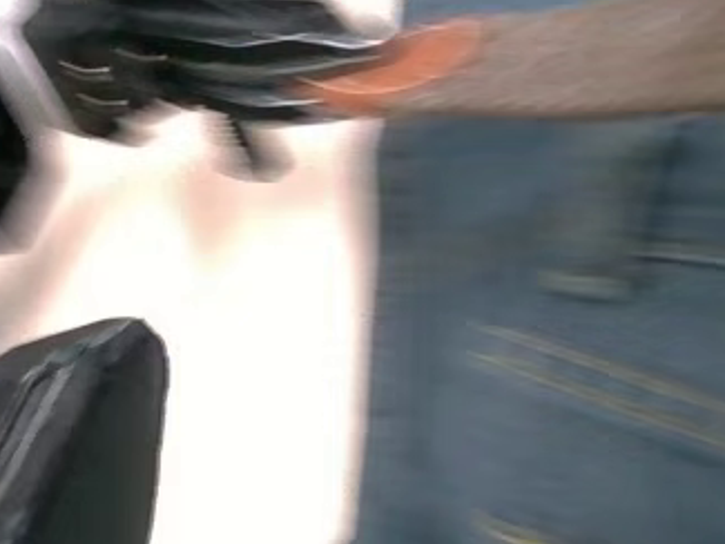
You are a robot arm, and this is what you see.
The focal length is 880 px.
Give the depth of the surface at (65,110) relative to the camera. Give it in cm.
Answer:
27.0 cm or so.
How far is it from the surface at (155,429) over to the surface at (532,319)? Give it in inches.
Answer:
Just about 5.5 in.
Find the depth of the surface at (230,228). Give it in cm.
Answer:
About 30.8 cm from the camera.
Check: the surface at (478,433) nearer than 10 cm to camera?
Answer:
No.
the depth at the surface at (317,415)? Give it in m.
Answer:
Depth: 0.252 m.
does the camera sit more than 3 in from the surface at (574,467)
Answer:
Yes.
